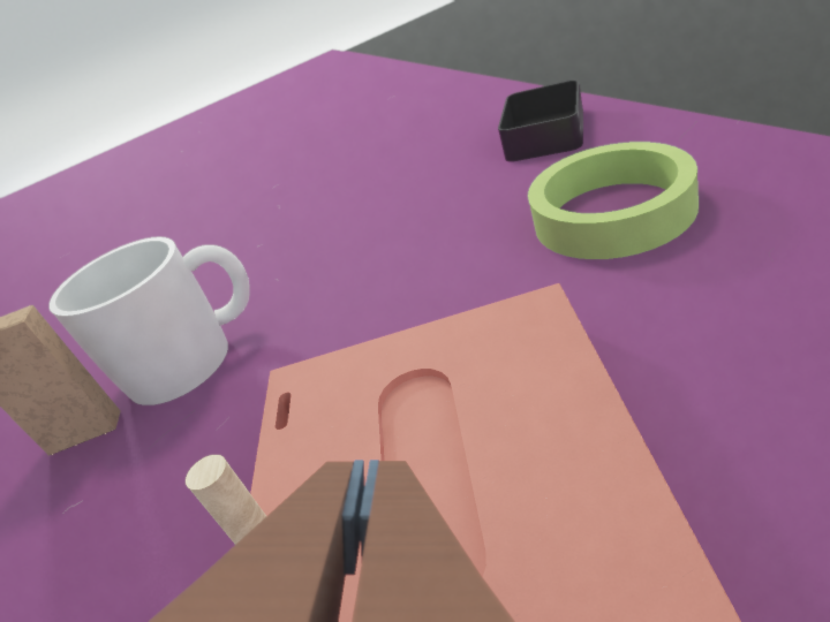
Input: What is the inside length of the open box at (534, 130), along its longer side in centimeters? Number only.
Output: 7.6
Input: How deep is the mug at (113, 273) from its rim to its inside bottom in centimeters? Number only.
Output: 7.0
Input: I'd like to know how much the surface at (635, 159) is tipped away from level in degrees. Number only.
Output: 90
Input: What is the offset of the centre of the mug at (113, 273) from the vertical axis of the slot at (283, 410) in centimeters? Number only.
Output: 13.8
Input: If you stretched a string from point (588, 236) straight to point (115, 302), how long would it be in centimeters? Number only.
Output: 25.4
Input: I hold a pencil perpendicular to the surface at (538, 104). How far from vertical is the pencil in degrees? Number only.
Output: 90
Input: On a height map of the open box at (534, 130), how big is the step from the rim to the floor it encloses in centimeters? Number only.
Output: 2.5
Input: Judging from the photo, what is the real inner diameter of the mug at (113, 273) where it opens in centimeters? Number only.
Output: 6.7
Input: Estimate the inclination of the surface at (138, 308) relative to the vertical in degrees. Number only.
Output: 0
